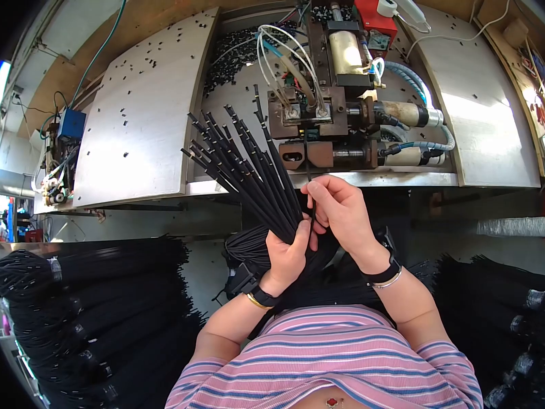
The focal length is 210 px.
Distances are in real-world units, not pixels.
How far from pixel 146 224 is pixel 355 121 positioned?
1474mm

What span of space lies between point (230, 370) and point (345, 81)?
0.42 metres

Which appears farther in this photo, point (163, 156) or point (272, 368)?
point (163, 156)

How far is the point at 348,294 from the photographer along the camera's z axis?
0.43 m

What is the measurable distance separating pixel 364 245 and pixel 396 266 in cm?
7.3

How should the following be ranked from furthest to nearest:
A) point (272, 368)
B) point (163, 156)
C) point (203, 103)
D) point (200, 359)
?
point (203, 103)
point (163, 156)
point (200, 359)
point (272, 368)

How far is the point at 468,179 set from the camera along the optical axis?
0.25 metres

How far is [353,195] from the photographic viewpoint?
0.26 meters

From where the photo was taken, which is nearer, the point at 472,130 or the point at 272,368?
the point at 272,368

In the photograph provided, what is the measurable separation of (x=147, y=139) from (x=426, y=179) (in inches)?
21.98

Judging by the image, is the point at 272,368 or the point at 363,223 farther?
the point at 363,223

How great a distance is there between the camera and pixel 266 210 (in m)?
0.25

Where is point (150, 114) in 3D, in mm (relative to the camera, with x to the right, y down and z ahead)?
(-288, -210, 396)

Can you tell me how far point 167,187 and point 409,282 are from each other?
0.45m

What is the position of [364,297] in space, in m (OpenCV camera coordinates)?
(0.207, 0.213, 0.409)

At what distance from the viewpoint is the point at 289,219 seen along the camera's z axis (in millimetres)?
275

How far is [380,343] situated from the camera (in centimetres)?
19.5

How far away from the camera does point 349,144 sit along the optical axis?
1.018 feet

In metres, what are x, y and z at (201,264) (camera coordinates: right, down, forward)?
(-0.403, 0.331, 1.096)

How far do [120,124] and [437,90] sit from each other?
754 mm

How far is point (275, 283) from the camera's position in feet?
1.07

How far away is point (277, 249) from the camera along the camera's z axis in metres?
0.30

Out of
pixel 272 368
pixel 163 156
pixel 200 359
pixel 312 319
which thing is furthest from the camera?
pixel 163 156
